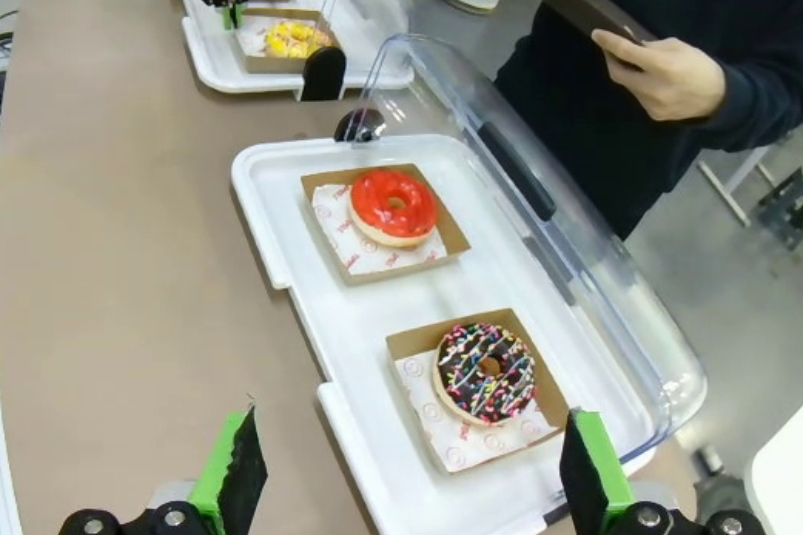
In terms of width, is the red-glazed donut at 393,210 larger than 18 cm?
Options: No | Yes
No
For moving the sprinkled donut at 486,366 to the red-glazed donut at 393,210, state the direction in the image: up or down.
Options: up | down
up
